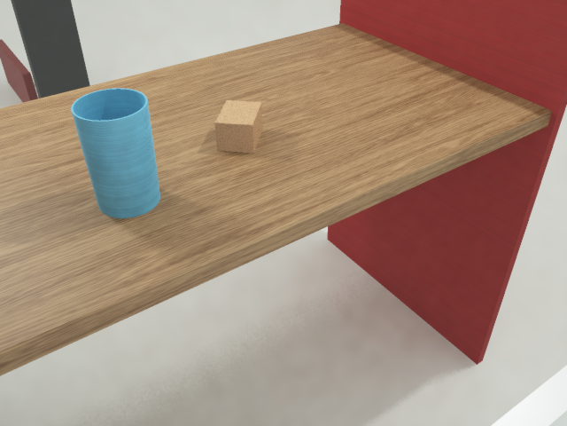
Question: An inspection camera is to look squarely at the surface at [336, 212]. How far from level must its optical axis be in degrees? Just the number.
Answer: 1

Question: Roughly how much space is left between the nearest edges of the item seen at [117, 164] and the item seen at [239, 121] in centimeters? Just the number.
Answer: 12

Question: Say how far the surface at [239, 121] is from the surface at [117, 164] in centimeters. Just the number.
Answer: 21

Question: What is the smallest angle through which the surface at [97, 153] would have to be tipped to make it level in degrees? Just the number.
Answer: 88

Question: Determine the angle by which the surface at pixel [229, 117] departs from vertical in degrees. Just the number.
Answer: 90

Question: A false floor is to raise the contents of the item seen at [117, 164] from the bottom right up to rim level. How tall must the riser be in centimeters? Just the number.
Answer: 13

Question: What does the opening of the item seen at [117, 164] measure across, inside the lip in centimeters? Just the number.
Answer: 8

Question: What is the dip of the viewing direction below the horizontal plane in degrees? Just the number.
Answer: 37

